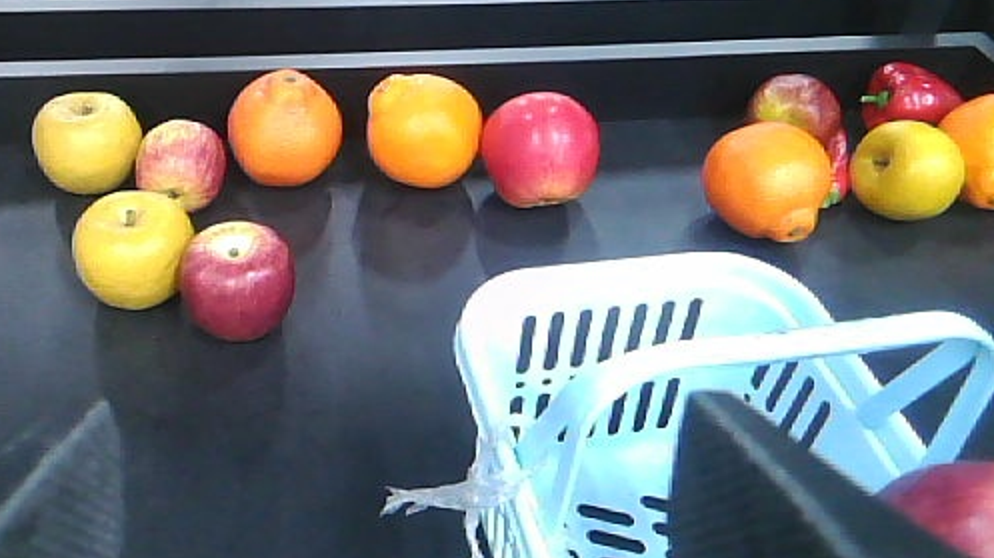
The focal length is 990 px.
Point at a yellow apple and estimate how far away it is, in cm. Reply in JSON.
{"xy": [89, 135], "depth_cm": 74.5}
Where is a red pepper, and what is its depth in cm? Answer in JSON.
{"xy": [907, 91], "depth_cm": 85.9}
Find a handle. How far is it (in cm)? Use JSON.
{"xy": [551, 447], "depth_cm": 41.6}
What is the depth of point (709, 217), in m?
0.814
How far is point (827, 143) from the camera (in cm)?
84.1
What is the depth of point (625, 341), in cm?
56.8
